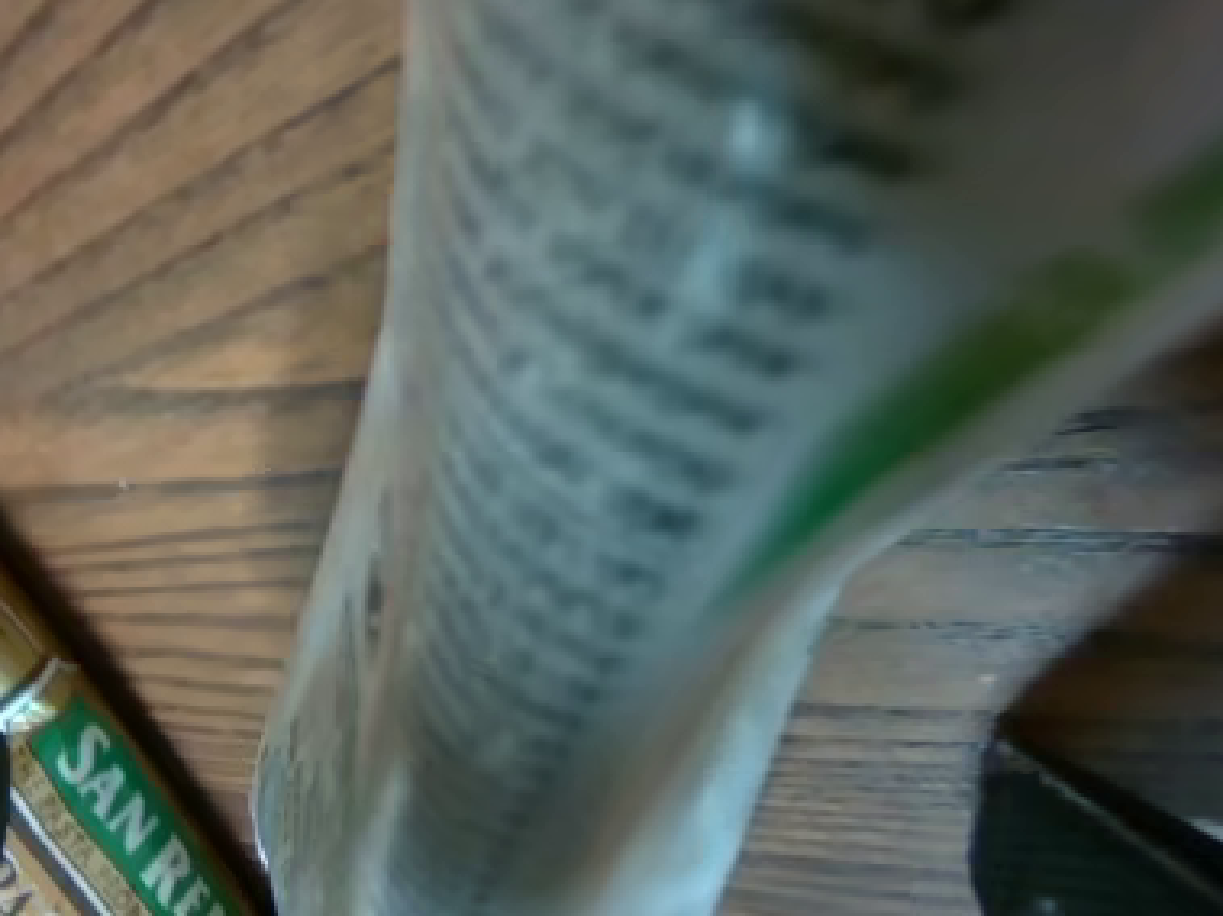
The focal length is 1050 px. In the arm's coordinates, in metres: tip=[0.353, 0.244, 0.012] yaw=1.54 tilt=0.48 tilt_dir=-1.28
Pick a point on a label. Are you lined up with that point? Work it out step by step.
Label: at (127, 817)
Going straight down, the gripper lands at: (485, 790)
Gap right in the image ≈ -0.073 m
Gap up in the image ≈ -0.068 m
Image right, in the arm's axes = (cos(yaw), sin(yaw)) = (cos(1.54), sin(1.54)) = (0.031, 1.000)
Image up, in the arm's axes = (-sin(yaw), cos(yaw)) = (-1.000, 0.031)
Move = gap right * image right + gap up * image up = -0.073 * (0.031, 1.000) + (-0.068) * (-1.000, 0.031) = (0.066, -0.075) m
New position = tip + move = (0.353, 0.244) + (0.066, -0.075) = (0.419, 0.169) m
Distance to move = sqrt(0.066^2 + (-0.075)^2) = 0.100 m
Lined up (within 0.02 m)? 0.100 >= 0.02, so no
